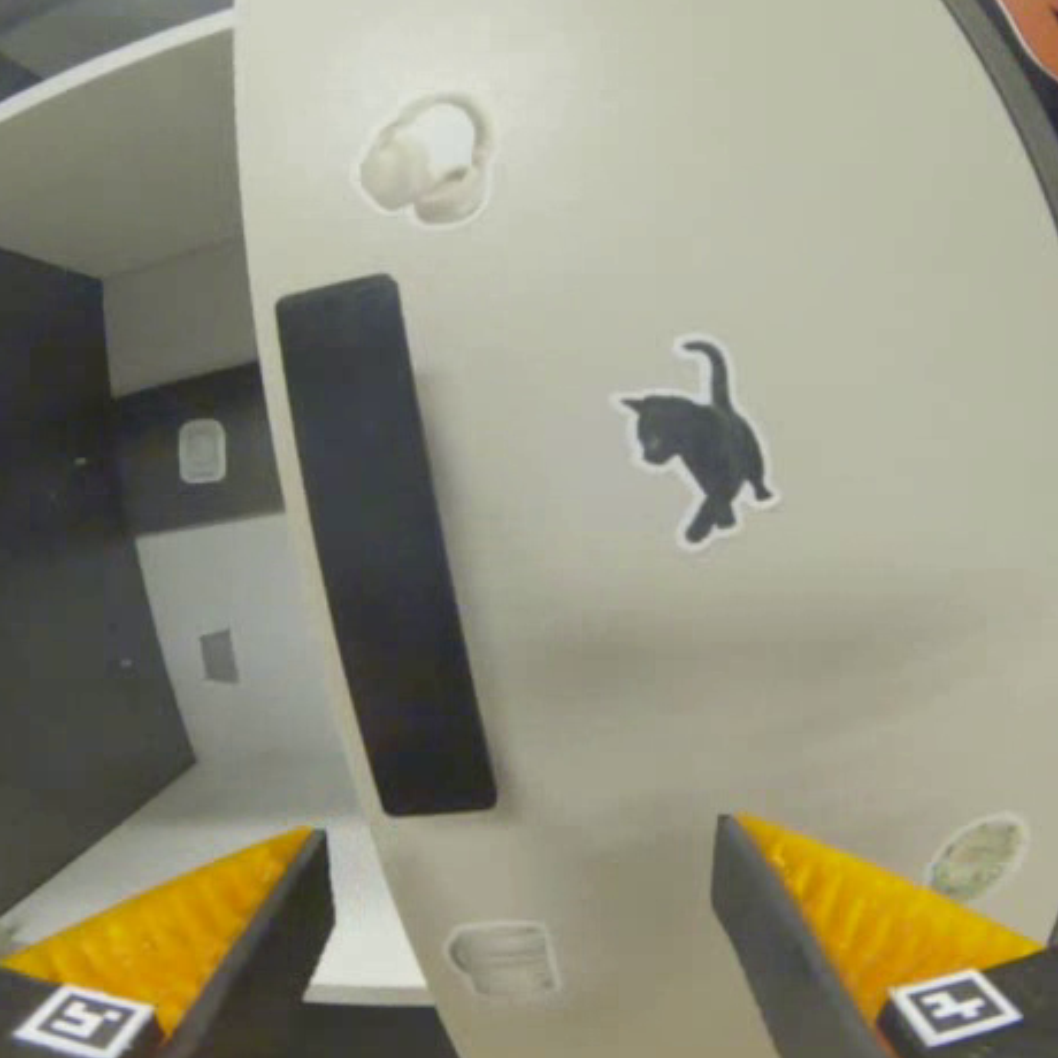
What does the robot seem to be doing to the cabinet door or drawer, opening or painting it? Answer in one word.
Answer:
Opening
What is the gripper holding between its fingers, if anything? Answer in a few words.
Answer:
Nothing, it is empty
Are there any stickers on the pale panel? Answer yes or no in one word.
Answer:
Yes
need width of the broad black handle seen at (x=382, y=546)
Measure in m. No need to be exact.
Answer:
0.03
